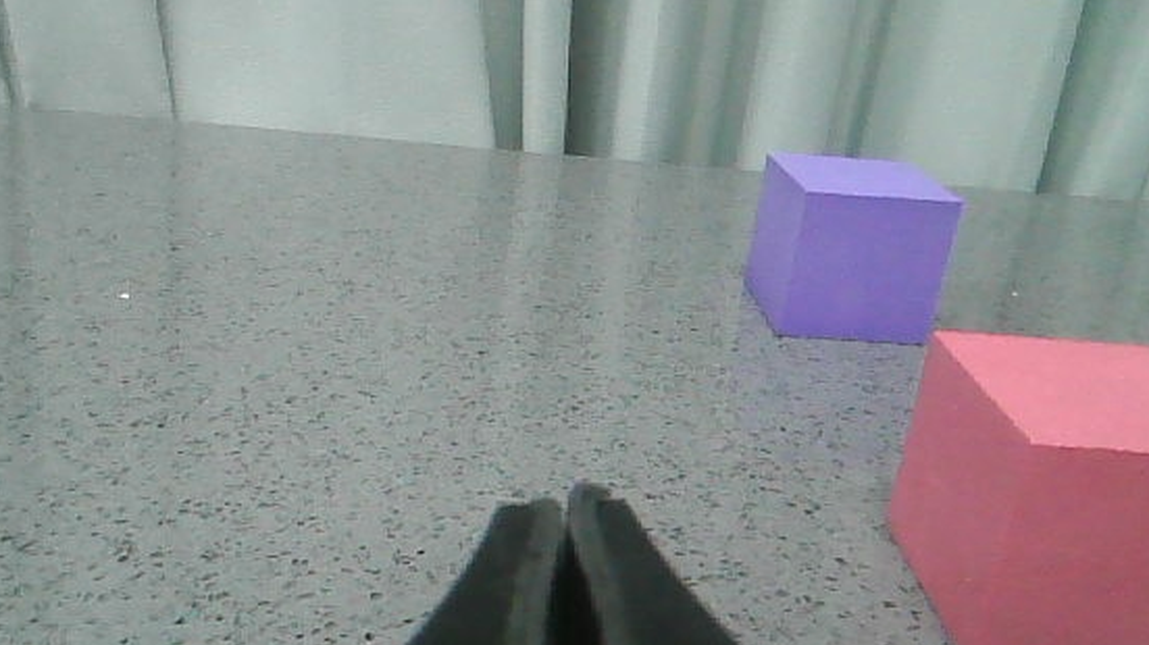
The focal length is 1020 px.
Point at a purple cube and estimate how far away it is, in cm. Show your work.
Pixel: (852, 242)
Endpoints: (755, 232), (944, 267)
Size in the image = sqrt((944 - 755)**2 + (267 - 232)**2) = 192 px
True size ~ 7.8 cm
Distance = focal length * true size / size in the image = 1020 * 7.8 / 192 = 41.4 cm
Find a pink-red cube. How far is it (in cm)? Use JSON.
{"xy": [1060, 494], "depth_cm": 21.7}
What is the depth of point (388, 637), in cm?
22.6
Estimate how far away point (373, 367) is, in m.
0.347
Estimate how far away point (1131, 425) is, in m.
0.223
